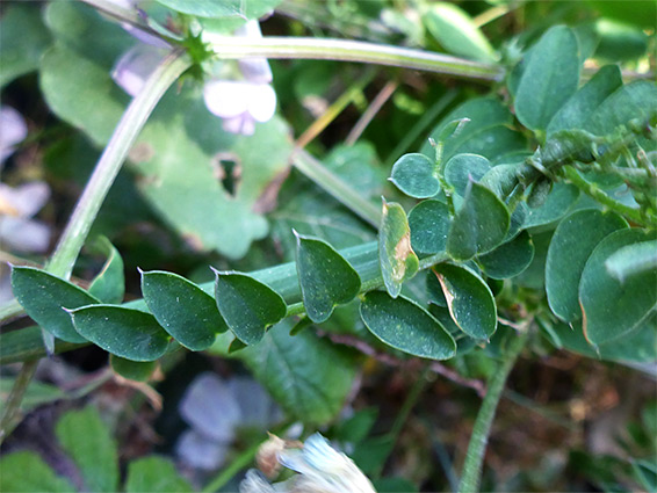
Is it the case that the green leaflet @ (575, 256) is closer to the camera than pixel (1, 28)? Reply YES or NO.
YES.
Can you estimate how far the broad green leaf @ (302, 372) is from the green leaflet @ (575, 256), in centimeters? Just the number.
6.3
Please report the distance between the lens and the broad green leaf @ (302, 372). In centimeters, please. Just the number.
17.0
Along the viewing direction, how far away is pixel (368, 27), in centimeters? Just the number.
19.0
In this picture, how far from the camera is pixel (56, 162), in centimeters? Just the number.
18.8
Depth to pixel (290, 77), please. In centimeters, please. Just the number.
19.8
